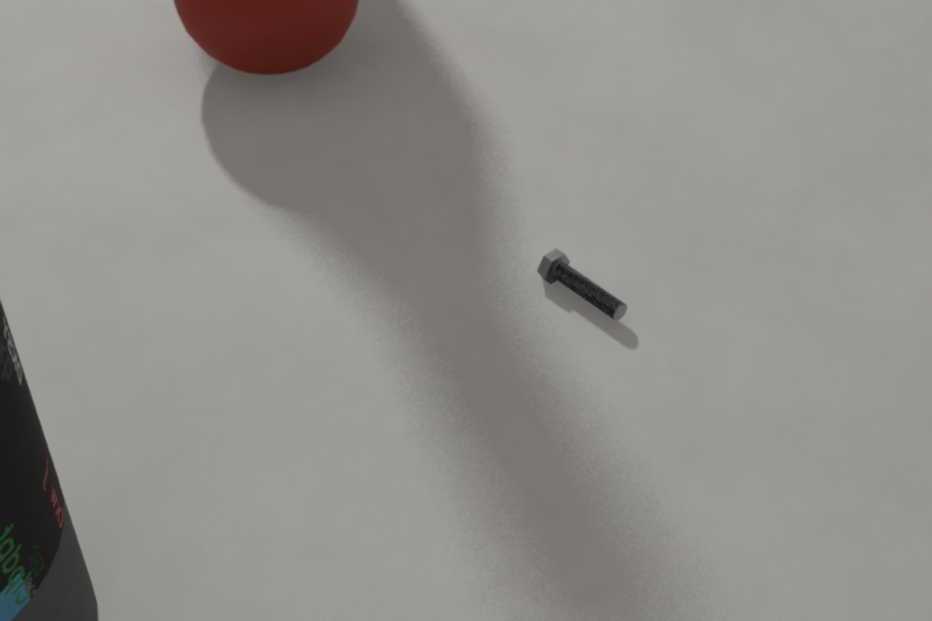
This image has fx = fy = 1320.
What's the range from the camera to the spot at 39,404?
0.372 metres

What's the range from the camera to the bolt located at 579,283?
0.400 metres

What's the range from the camera to the spot at 71,1?
0.536 metres

What's the range from the camera to the spot at 9,559?
0.266 metres

